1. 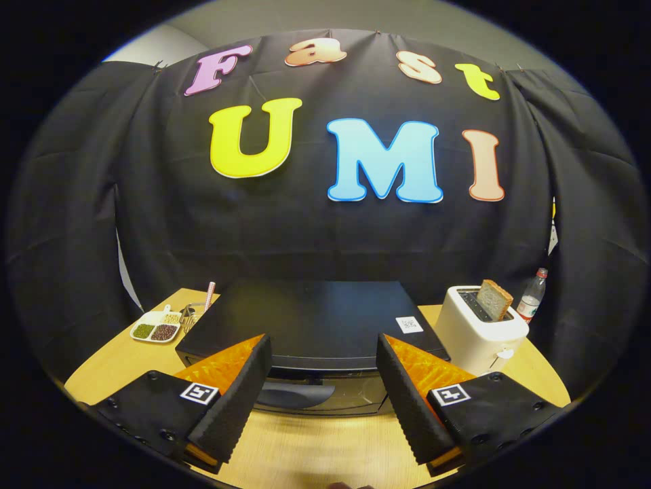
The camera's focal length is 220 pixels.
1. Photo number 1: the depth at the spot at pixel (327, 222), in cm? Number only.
63.5
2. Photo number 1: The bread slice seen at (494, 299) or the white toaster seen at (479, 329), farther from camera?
bread slice
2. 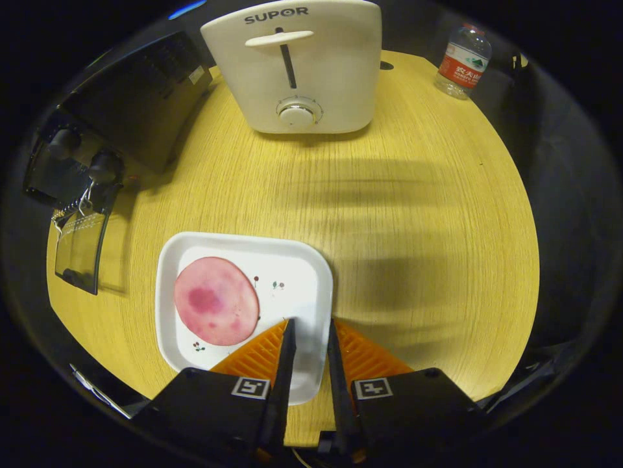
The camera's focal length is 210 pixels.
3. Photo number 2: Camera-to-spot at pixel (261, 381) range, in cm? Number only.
6.4
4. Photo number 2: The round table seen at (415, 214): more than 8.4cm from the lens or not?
yes
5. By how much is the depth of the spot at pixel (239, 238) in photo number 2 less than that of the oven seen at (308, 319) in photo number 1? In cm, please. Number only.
12.7
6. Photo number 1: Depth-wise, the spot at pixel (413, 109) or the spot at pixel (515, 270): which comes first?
spot at pixel (413, 109)
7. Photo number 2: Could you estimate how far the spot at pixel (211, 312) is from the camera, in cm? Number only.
13.9
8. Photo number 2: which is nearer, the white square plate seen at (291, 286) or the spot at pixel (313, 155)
white square plate seen at (291, 286)
